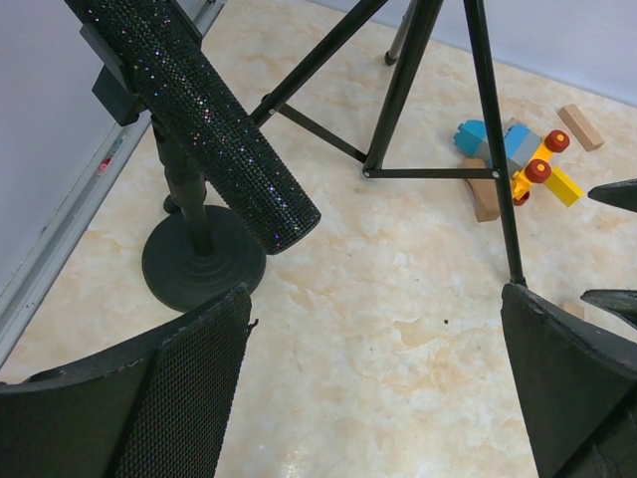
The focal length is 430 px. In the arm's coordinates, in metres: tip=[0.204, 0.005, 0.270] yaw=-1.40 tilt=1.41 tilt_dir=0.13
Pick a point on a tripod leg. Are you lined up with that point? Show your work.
Tripod leg: at (511, 246)
Where the gripper would land if it went straight down: (309, 413)
Offset right in the image ≈ 0.177 m
Offset up in the image ≈ 0.148 m
Image right, in the arm's axes = (cos(yaw), sin(yaw)) = (cos(-1.40), sin(-1.40)) = (0.170, -0.985)
Image up, in the arm's axes = (-sin(yaw), cos(yaw)) = (0.985, 0.170)
Move = offset right × image right + offset up × image up = 0.177 × (0.170, -0.985) + 0.148 × (0.985, 0.170) = (0.176, -0.149) m
New position = tip + move = (0.204, 0.005) + (0.176, -0.149) = (0.380, -0.144) m
Length of the move = √(0.176² + (-0.149)²) = 0.231 m
Lined up (within 0.02 m)? 0.231 ≥ 0.02, so no
